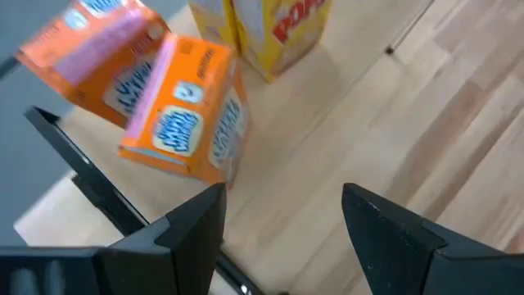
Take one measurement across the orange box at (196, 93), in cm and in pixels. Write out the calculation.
Physical size ≈ 7.1 cm
Opposite edges: (174, 172), (211, 43)
Size in pixels = √((211 - 174)² + (172 - 43)²) = 134 px
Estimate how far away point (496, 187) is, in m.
0.38
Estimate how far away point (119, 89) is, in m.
0.17
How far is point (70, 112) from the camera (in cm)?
26.8
